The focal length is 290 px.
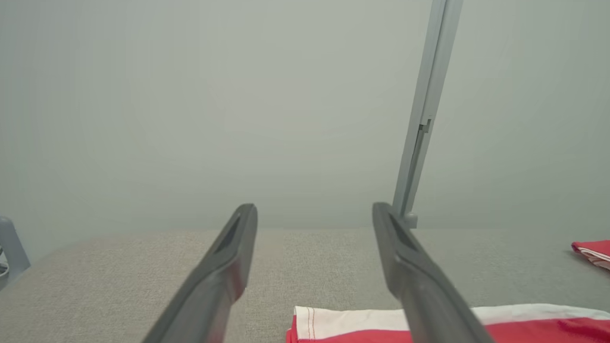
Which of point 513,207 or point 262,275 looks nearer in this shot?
point 262,275

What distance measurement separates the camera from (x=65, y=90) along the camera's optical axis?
56.0cm

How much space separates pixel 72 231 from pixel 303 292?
639mm

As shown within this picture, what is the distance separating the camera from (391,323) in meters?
0.258

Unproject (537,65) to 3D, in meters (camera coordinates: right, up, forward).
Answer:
(0.558, 0.255, 0.663)

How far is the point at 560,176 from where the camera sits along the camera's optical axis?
0.775 m

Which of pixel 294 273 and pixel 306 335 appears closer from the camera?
pixel 306 335

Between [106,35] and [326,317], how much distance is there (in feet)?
1.968

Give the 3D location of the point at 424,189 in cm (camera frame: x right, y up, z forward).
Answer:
(31.7, -5.0, 76.9)

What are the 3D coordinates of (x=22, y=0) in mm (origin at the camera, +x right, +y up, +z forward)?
(-483, 292, 496)

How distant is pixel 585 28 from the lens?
2.083 feet

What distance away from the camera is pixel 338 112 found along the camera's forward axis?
0.653 m

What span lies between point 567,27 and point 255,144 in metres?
0.776

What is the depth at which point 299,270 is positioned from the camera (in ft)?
1.181

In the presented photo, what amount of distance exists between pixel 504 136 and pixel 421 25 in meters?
0.365

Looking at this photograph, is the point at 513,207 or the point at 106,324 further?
the point at 513,207

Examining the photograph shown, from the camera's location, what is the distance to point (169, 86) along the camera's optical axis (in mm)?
587

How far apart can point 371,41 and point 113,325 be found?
62.1cm

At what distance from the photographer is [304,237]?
1.436 feet

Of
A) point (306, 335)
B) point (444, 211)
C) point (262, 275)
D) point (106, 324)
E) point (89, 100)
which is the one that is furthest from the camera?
point (444, 211)

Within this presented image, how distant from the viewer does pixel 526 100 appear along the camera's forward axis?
0.693 m

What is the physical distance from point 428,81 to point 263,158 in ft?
1.372

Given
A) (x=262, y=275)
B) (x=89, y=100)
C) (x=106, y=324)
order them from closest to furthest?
1. (x=106, y=324)
2. (x=262, y=275)
3. (x=89, y=100)
